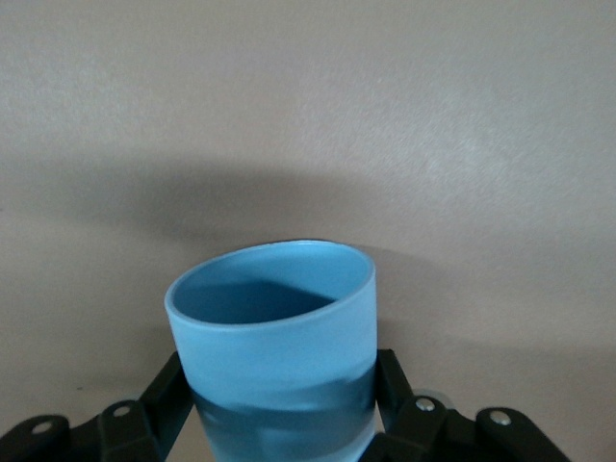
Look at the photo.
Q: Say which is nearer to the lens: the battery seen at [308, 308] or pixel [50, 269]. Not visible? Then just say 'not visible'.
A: not visible
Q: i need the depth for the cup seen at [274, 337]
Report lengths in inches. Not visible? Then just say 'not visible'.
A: approx. 4.3 inches
